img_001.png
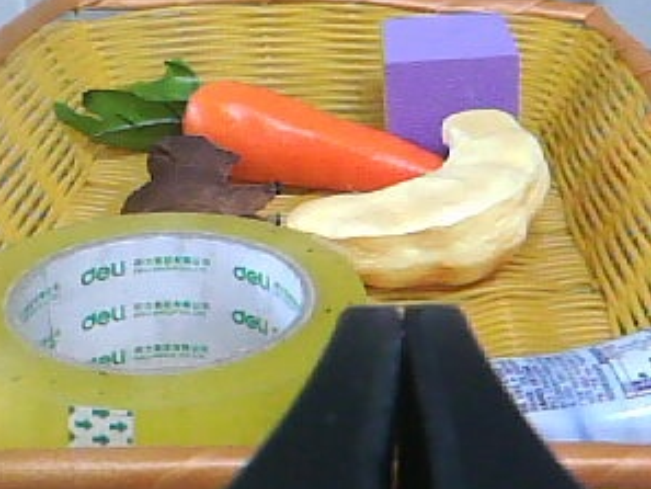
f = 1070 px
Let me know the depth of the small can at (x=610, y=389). 24.5 cm.
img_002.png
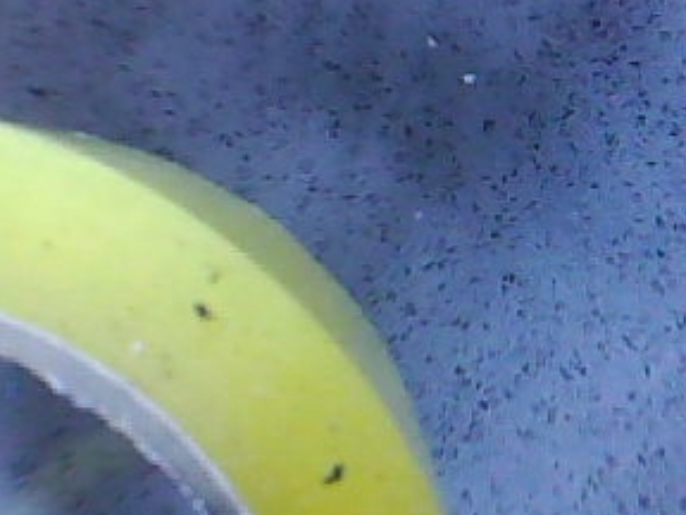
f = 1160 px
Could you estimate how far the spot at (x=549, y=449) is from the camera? The spot at (x=549, y=449) sits about 24.3 cm away.
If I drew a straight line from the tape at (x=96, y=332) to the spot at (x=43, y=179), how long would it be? It's about 1.2 cm.
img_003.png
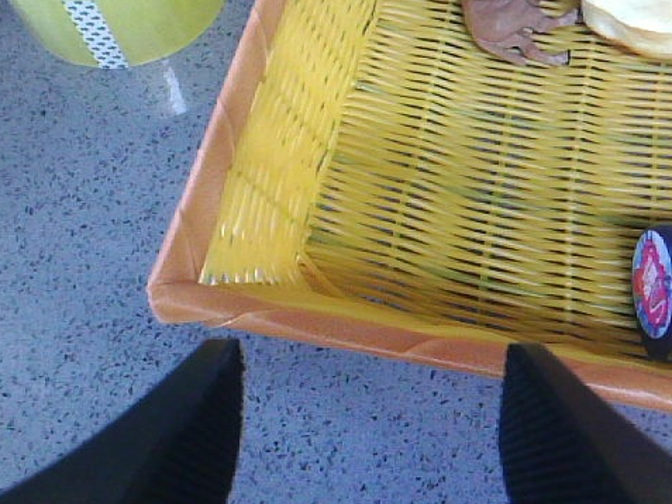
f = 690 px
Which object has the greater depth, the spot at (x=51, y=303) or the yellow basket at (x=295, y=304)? Farther: the spot at (x=51, y=303)
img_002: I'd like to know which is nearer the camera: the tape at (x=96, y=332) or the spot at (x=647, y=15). Closer: the tape at (x=96, y=332)
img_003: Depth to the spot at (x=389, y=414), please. I'd say 24.1 cm.
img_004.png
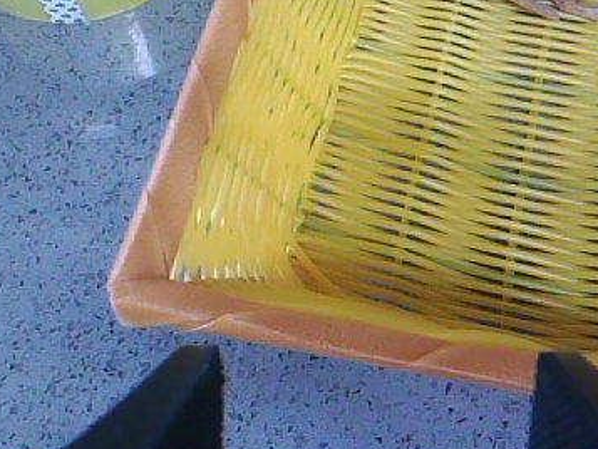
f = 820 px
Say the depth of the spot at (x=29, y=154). Depth: 30.5 cm.
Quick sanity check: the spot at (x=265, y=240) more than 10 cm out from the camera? yep
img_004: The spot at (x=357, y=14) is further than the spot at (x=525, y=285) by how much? Around 4.7 cm, I think.
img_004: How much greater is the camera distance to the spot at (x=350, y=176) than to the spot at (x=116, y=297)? The spot at (x=350, y=176) is 7.7 cm farther back.
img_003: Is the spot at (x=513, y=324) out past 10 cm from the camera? yep
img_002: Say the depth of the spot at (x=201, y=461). Roughly 8.9 cm from the viewpoint.
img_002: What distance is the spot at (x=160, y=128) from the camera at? Close to 25.3 cm.
